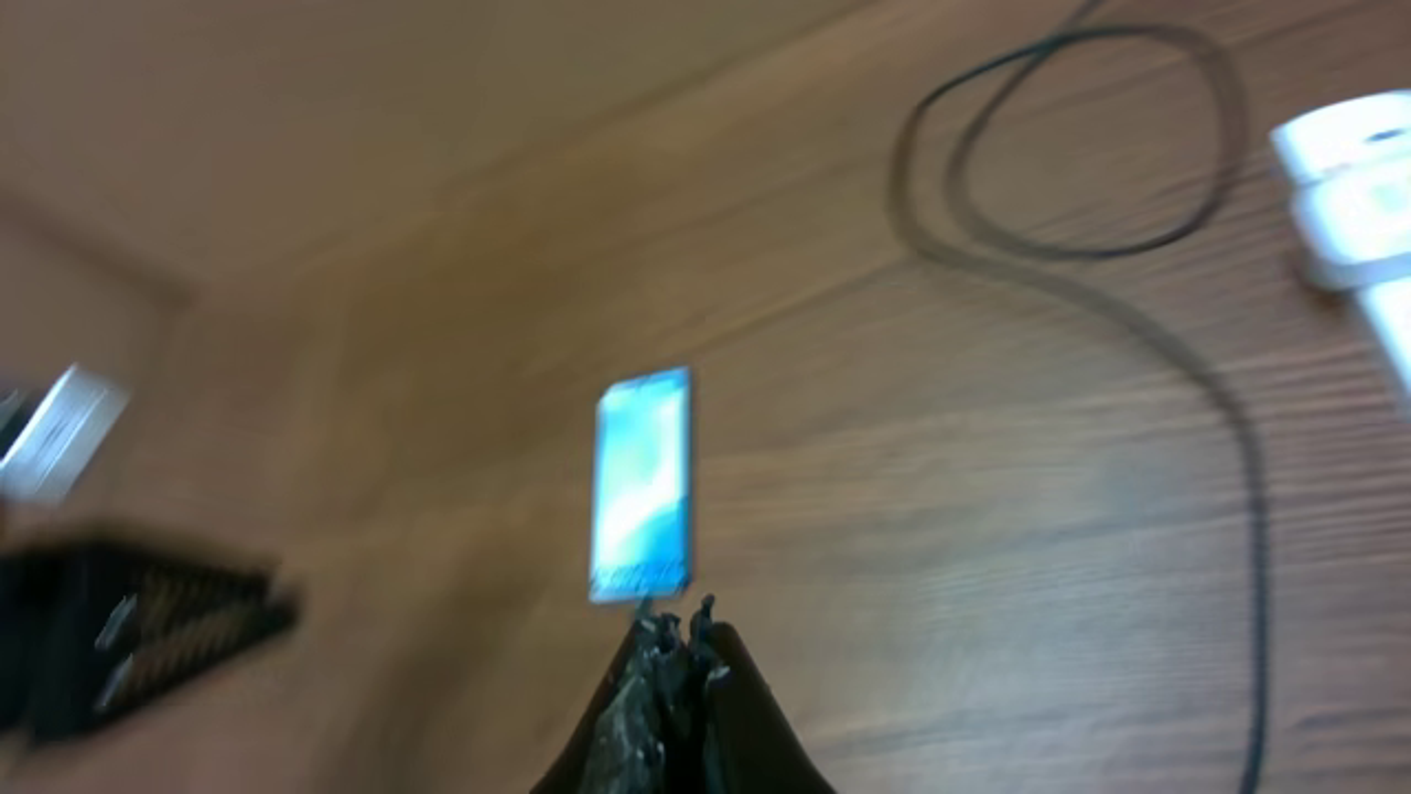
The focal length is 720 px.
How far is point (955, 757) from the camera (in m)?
0.359
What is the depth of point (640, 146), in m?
0.657
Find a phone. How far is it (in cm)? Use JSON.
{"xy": [640, 561], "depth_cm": 48.3}
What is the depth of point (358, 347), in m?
0.752
